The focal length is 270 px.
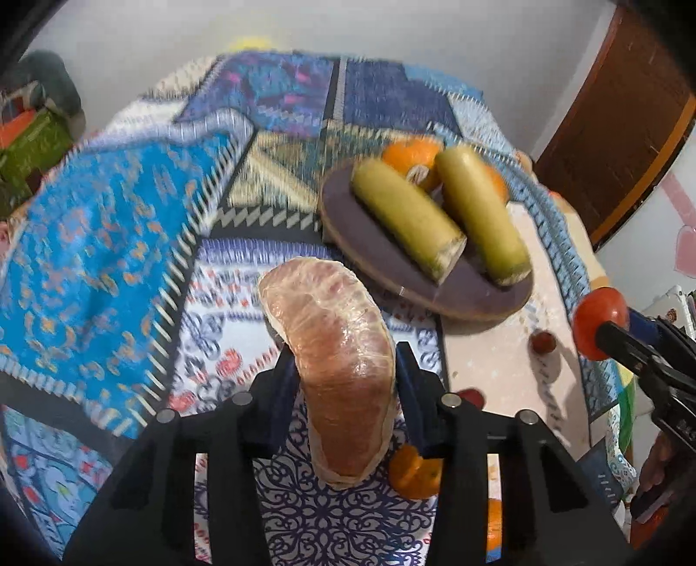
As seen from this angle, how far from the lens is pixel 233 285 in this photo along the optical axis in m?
0.157

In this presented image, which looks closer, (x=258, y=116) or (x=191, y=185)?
(x=191, y=185)

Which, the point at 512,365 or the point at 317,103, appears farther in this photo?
the point at 317,103

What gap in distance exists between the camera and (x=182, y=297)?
0.145m

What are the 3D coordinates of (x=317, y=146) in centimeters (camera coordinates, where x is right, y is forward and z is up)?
(-3.3, 26.4, 14.6)

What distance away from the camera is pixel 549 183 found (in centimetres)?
155.8

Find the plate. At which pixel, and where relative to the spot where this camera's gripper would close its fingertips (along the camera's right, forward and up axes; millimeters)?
(383,253), offset (24, 50, 54)

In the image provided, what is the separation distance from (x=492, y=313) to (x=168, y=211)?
242 millimetres

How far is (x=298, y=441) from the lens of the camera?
4.77 inches

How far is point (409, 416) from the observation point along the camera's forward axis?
8.4 centimetres

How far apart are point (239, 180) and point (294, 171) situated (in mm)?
52

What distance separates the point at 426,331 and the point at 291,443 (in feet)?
0.356

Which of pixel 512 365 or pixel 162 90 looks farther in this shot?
pixel 162 90

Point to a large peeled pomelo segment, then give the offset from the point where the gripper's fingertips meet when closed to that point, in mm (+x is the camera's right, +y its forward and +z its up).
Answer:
(335, 370), offset (-5, -30, 0)

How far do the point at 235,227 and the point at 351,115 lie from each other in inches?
9.74

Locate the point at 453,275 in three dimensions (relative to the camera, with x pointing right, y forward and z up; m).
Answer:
(0.078, 0.188, 0.004)

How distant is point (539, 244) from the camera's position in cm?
24.8

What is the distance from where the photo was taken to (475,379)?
156mm

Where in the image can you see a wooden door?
(618, 122)

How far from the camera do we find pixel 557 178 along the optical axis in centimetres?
146.4
